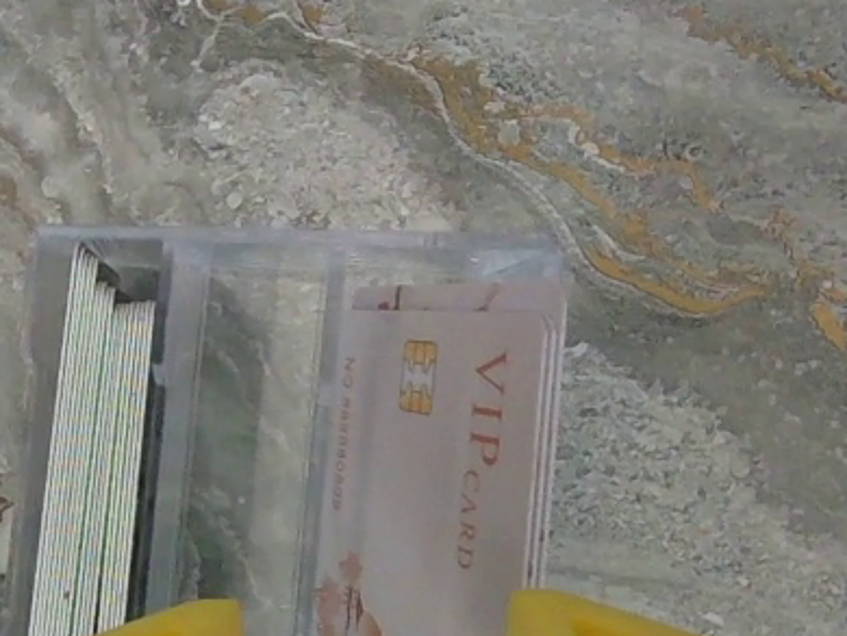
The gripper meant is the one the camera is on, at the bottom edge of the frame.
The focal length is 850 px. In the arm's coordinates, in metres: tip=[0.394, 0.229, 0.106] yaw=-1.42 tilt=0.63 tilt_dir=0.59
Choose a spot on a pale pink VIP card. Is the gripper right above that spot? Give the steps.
Pale pink VIP card: at (439, 509)
Going straight down, the gripper lands at: (424, 592)
Error right in the image ≈ 0.002 m
Error up in the image ≈ 0.012 m
Image right, in the arm's axes = (cos(yaw), sin(yaw)) = (cos(-1.42), sin(-1.42)) = (0.150, -0.989)
Image up, in the arm's axes = (-sin(yaw), cos(yaw)) = (0.989, 0.150)
Move = error right × image right + error up × image up = 0.002 × (0.150, -0.989) + 0.012 × (0.989, 0.150) = (0.012, 0.000) m
New position = tip + move = (0.394, 0.229) + (0.012, 0.000) = (0.406, 0.229) m
Length of the move = √(0.012² + 0.000²) = 0.012 m
Lined up (within 0.02 m)? 0.012 < 0.02, so yes
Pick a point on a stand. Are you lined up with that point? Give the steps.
Stand: at (255, 443)
Going straight down, the gripper lands at: (424, 592)
Error right in the image ≈ -0.055 m
Error up in the image ≈ 0.018 m
Image right, in the arm's axes = (cos(yaw), sin(yaw)) = (cos(-1.42), sin(-1.42)) = (0.150, -0.989)
Image up, in the arm's axes = (-sin(yaw), cos(yaw)) = (0.989, 0.150)
Move = error right × image right + error up × image up = -0.055 × (0.150, -0.989) + 0.018 × (0.989, 0.150) = (0.010, 0.057) m
New position = tip + move = (0.394, 0.229) + (0.010, 0.057) = (0.404, 0.286) m
Length of the move = √(0.010² + 0.057²) = 0.058 m
Lined up (within 0.02 m)? 0.058 ≥ 0.02, so no
